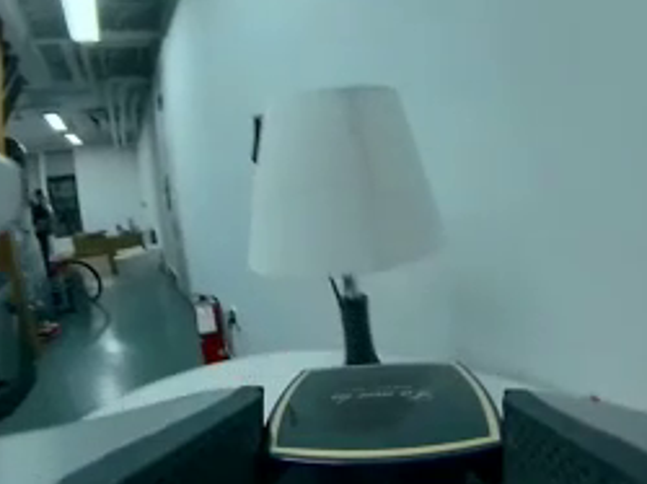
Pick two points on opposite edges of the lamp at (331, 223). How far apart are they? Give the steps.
Physical size: about 18.2 cm
Opposite edges: (251, 218), (440, 230)
Size in pixels = sqrt((440 - 251)^2 + (230 - 218)^2) = 189 px
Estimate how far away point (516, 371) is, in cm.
44.9
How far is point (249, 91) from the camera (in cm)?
113.2
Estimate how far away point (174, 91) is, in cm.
239.6
